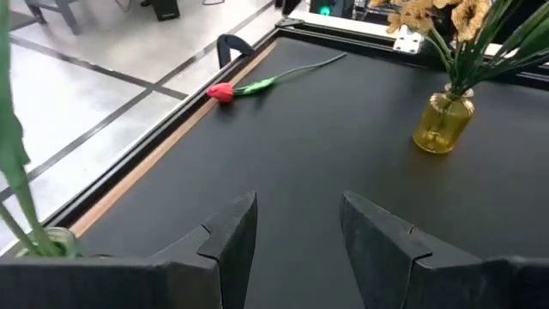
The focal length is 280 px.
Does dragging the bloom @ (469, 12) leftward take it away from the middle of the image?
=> No.
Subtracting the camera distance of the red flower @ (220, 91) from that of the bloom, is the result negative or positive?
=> Negative.
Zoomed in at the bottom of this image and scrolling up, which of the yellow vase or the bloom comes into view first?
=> The yellow vase.
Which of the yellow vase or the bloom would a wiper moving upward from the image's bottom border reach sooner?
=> The yellow vase.
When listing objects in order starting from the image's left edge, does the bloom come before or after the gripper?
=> After.
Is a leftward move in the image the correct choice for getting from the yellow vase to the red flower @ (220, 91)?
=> Yes.
